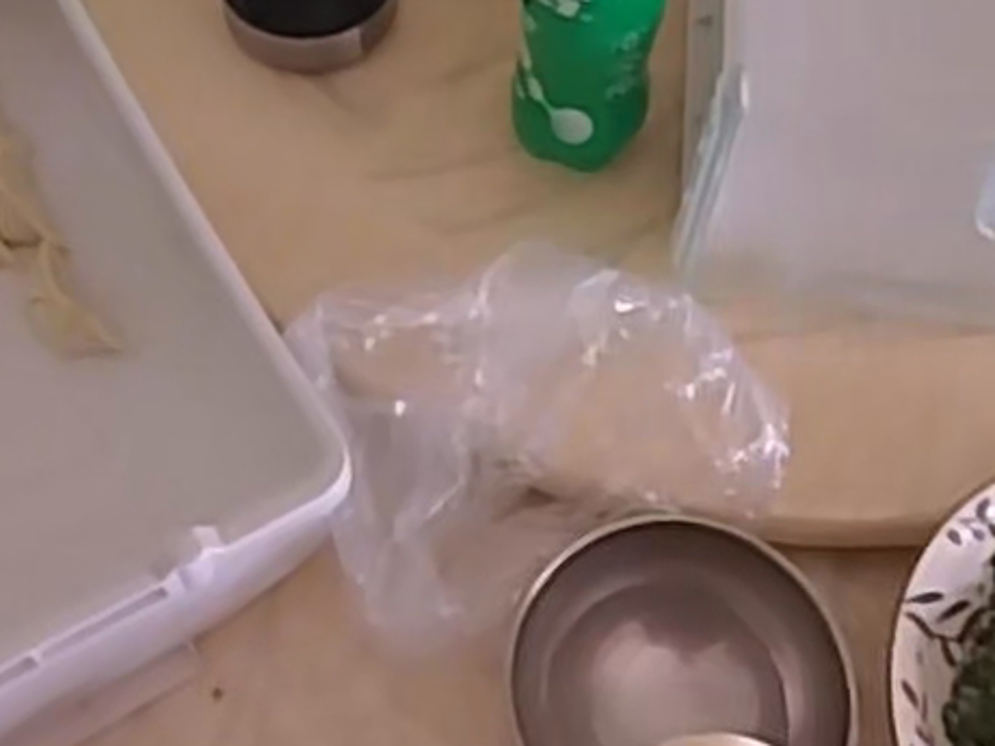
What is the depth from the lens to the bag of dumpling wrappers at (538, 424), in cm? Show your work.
Edges: (333, 532), (787, 426)
Physical size across the line of sight ≈ 18.6 cm
Size in pixels = √((787 - 333)² + (532 - 426)²) = 466 px
Focal length ≈ 1410 px
Distance = focal length × physical size / size in pixels = 1410 × 18.6 / 466 = 56.3 cm
